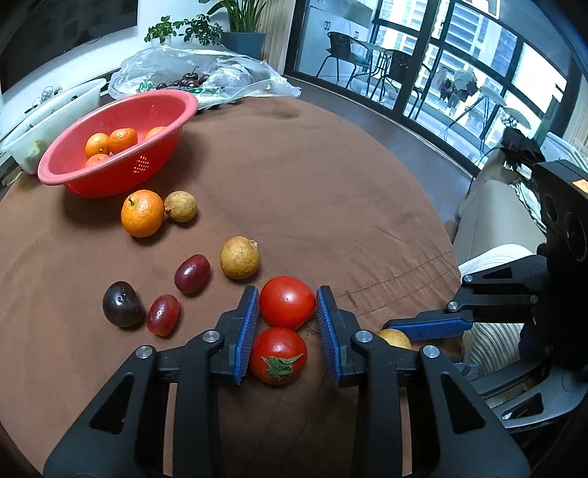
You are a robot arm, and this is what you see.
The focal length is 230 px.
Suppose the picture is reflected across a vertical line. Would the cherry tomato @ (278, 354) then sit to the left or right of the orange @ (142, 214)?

Left.

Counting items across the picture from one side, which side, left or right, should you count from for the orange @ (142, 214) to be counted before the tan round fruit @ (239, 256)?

Left.

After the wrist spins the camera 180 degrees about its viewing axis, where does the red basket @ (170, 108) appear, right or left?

Right.

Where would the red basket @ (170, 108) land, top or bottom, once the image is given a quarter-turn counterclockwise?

Bottom.

